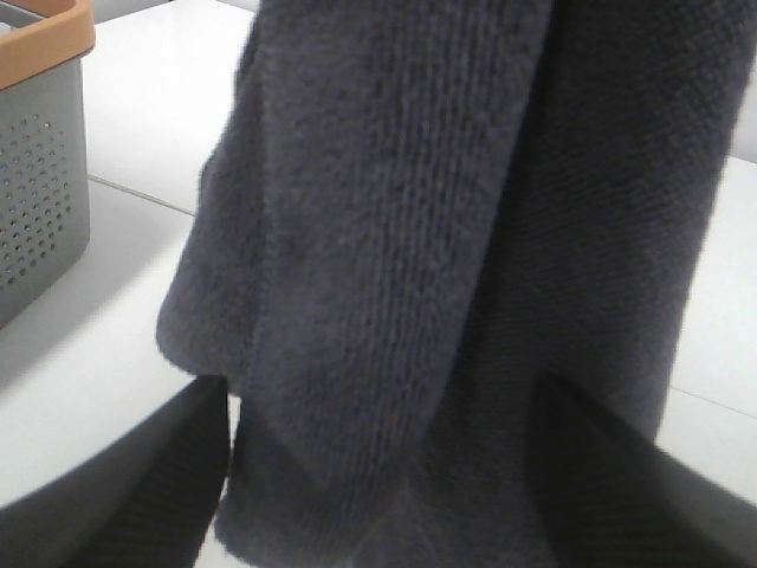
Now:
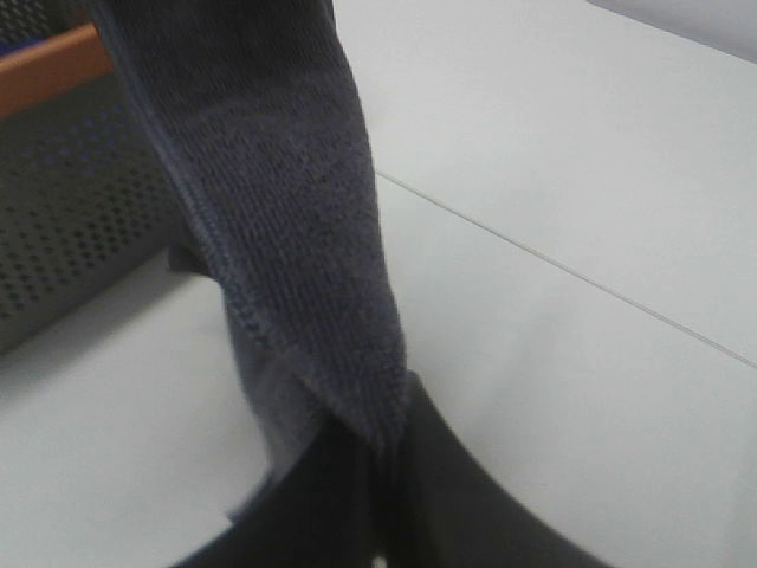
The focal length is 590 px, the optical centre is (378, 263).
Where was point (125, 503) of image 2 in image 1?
out of view
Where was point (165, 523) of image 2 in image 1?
out of view
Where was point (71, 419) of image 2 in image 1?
out of view
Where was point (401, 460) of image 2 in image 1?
on the gripper
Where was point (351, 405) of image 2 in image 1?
on the gripper
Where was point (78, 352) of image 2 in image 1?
out of view
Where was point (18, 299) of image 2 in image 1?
out of view
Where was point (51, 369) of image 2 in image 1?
out of view
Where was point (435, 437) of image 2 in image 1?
on the gripper
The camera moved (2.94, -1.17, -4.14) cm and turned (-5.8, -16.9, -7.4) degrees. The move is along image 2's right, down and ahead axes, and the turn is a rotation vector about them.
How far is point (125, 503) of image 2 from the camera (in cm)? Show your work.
Match in image 1: out of view, so can't triangulate
Depth: about 35.6 cm
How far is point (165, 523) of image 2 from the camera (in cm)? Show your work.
Match in image 1: out of view, so can't triangulate
Depth: about 35.0 cm
